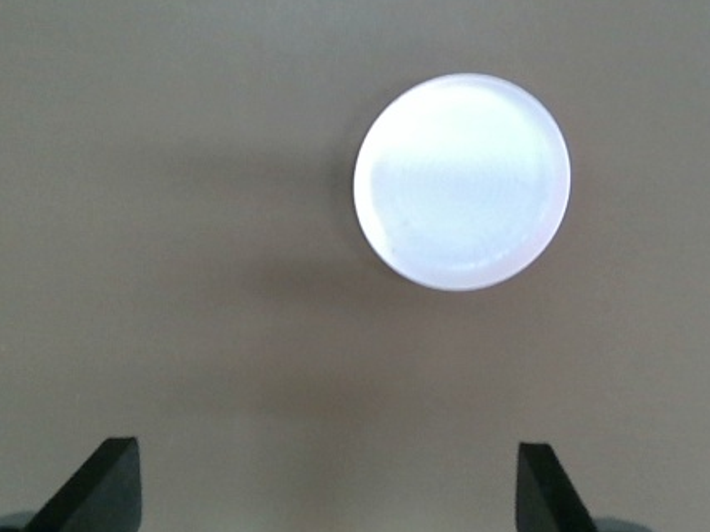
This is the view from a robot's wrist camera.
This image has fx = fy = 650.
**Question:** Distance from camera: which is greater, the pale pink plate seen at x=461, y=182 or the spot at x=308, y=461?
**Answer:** The spot at x=308, y=461.

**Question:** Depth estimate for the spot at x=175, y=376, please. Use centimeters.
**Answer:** 61.0 cm.

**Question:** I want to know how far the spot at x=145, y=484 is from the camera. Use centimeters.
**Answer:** 64.5 cm.

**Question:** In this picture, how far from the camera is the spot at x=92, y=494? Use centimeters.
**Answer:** 12.9 cm.

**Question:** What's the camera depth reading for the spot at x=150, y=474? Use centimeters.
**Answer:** 64.2 cm.

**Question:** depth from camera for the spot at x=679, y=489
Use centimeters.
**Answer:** 66.4 cm.

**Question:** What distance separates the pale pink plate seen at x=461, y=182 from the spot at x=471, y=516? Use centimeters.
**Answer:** 34.7 cm.

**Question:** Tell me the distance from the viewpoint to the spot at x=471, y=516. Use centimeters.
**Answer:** 66.7 cm.

